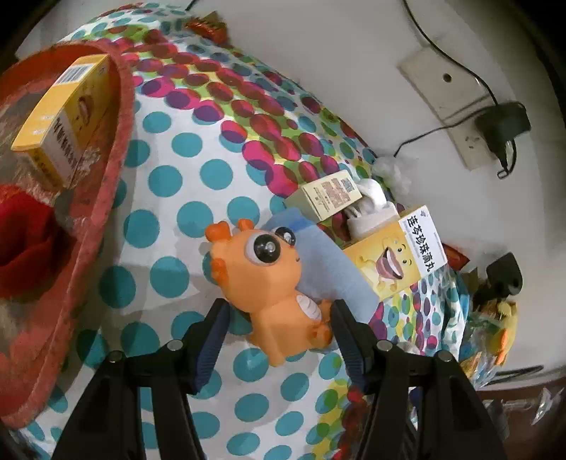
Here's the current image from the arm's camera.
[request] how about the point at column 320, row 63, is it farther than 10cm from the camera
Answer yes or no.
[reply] Yes
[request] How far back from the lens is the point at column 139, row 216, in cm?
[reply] It's about 11.4cm away.
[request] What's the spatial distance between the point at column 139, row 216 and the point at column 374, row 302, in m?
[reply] 0.161m or so.
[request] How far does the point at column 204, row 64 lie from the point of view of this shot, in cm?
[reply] Looks like 16.4cm.
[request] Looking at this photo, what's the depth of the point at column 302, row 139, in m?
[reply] That's 0.202m.
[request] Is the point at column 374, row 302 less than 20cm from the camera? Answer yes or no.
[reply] Yes
